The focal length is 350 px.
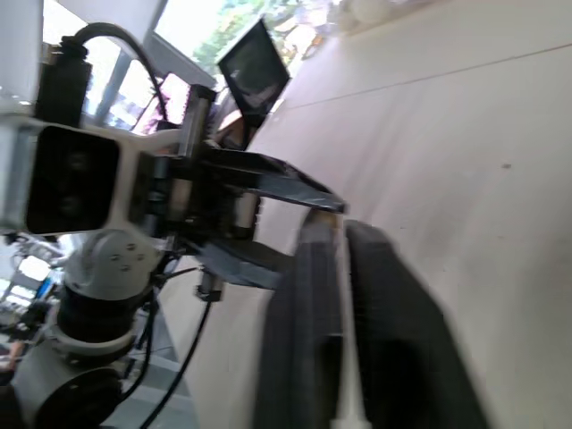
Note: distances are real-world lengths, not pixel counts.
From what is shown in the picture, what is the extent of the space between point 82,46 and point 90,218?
7.1 cm

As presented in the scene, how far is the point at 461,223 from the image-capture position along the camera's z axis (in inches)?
8.06

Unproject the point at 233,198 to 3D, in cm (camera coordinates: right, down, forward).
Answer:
(-2.2, -0.7, 16.3)

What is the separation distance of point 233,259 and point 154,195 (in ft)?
0.146

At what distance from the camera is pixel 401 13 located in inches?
15.79

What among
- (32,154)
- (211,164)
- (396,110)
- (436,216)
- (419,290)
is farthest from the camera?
(396,110)

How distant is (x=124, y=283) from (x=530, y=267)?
0.760 ft

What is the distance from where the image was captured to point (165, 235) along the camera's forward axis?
15.6 cm

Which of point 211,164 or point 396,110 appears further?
point 396,110

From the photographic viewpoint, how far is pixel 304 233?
8.7 cm

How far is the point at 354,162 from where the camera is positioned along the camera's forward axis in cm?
32.7

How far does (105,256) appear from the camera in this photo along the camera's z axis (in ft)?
0.707

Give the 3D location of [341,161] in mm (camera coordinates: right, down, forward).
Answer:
(59, -52, 345)

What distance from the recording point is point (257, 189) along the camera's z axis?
0.463 feet

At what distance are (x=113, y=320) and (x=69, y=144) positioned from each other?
157 mm

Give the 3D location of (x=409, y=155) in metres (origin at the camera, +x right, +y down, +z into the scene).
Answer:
(0.099, -0.045, 0.271)

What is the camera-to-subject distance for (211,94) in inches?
6.31

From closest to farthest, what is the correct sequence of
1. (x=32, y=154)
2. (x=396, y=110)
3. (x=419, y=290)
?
1. (x=419, y=290)
2. (x=32, y=154)
3. (x=396, y=110)

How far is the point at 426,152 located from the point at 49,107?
0.231 m

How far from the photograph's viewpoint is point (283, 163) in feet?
0.445

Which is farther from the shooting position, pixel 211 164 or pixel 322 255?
pixel 211 164

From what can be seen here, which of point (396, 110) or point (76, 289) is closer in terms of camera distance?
point (76, 289)

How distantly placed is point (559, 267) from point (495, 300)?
3.0 cm
